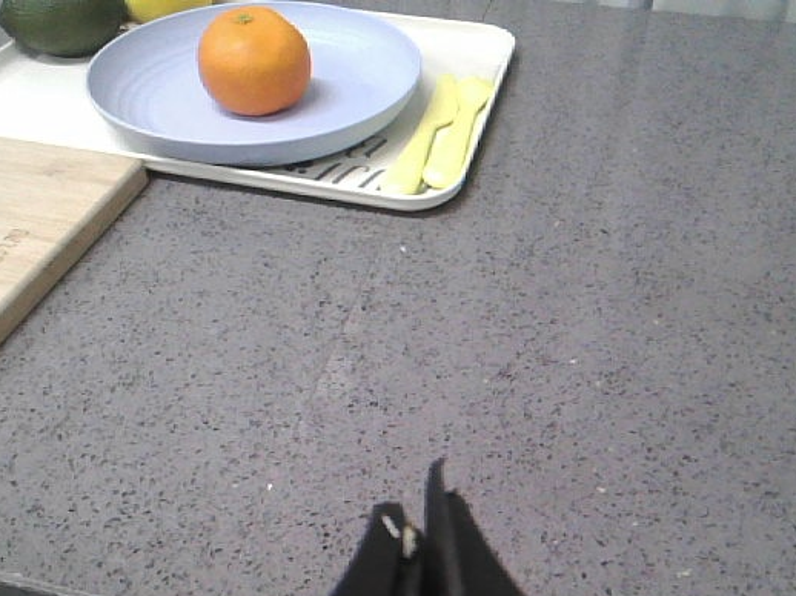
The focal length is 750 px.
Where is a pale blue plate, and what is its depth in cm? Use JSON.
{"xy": [146, 91], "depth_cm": 54.2}
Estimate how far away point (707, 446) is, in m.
0.33
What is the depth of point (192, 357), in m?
0.36
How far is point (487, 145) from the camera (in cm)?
50.7
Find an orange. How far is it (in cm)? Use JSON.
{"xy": [252, 54], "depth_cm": 47.6}
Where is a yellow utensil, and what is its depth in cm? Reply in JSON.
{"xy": [403, 177], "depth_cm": 45.9}
